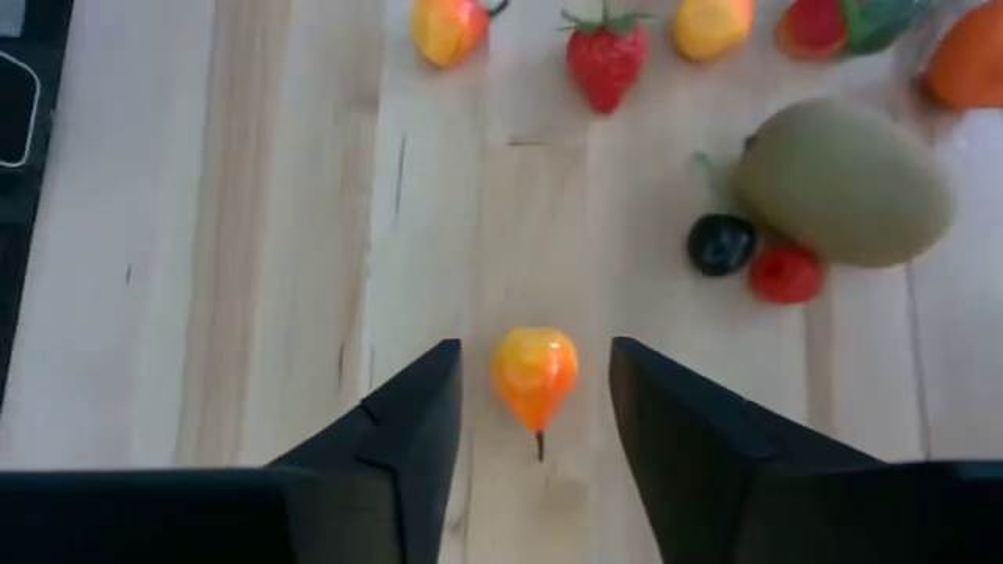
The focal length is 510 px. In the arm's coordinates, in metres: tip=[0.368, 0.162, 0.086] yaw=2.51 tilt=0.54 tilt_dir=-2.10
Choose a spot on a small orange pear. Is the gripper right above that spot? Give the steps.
Small orange pear: at (535, 376)
Spot straight below the gripper: (539, 370)
Gap right in the picture ≈ -0.001 m
Gap up in the picture ≈ -0.002 m
Picture right, in the arm's axes = (cos(yaw), sin(yaw)) = (cos(2.51), sin(2.51)) = (-0.807, 0.590)
Picture up, in the arm's axes = (-sin(yaw), cos(yaw)) = (-0.590, -0.807)
Move = gap right · picture right + gap up · picture up = -0.001 · (-0.807, 0.590) + (-0.002) · (-0.590, -0.807) = (0.002, 0.001) m
Target = tip + move = (0.368, 0.162) + (0.002, 0.001) = (0.370, 0.163) m
Distance to move = √(0.002² + 0.001²) = 0.002 m
Lined up (within 0.02 m)? 0.002 < 0.02, so yes
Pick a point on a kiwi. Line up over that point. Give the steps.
Kiwi: at (848, 179)
Spot straight below the gripper: (539, 370)
Gap right in the picture ≈ 0.104 m
Gap up in the picture ≈ 0.063 m
Picture right, in the arm's axes = (cos(yaw), sin(yaw)) = (cos(2.51), sin(2.51)) = (-0.807, 0.590)
Picture up, in the arm's axes = (-sin(yaw), cos(yaw)) = (-0.590, -0.807)
Move = gap right · picture right + gap up · picture up = 0.104 · (-0.807, 0.590) + 0.063 · (-0.590, -0.807) = (-0.121, 0.011) m
Target = tip + move = (0.368, 0.162) + (-0.121, 0.011) = (0.247, 0.173) m
Distance to move = √((-0.121)² + 0.011²) = 0.121 m
Already lined up (within 0.02 m)? 0.121 ≥ 0.02, so no
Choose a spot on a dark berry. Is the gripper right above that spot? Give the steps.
Dark berry: at (721, 243)
Spot straight below the gripper: (539, 370)
Gap right in the picture ≈ 0.069 m
Gap up in the picture ≈ 0.047 m
Picture right, in the arm's axes = (cos(yaw), sin(yaw)) = (cos(2.51), sin(2.51)) = (-0.807, 0.590)
Picture up, in the arm's axes = (-sin(yaw), cos(yaw)) = (-0.590, -0.807)
Move = gap right · picture right + gap up · picture up = 0.069 · (-0.807, 0.590) + 0.047 · (-0.590, -0.807) = (-0.083, 0.003) m
Target = tip + move = (0.368, 0.162) + (-0.083, 0.003) = (0.285, 0.165) m
Distance to move = √((-0.083)² + 0.003²) = 0.083 m
Lined up (within 0.02 m)? 0.083 ≥ 0.02, so no
